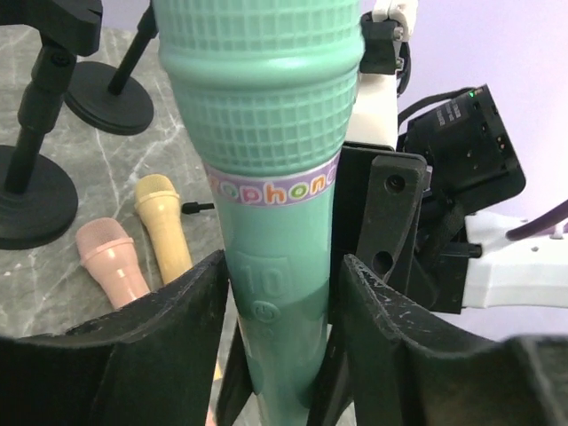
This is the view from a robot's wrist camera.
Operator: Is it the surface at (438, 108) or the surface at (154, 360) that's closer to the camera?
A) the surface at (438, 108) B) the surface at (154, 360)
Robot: B
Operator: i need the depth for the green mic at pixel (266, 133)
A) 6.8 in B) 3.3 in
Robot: B
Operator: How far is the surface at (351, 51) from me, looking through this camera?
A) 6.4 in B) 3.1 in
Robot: B
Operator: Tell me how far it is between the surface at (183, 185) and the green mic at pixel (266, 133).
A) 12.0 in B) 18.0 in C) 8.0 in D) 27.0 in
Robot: B
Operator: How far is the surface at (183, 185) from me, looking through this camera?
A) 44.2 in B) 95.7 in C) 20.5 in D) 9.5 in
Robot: C
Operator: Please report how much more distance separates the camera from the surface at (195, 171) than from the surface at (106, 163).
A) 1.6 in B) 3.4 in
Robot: B
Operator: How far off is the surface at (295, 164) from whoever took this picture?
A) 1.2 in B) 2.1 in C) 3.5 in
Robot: C
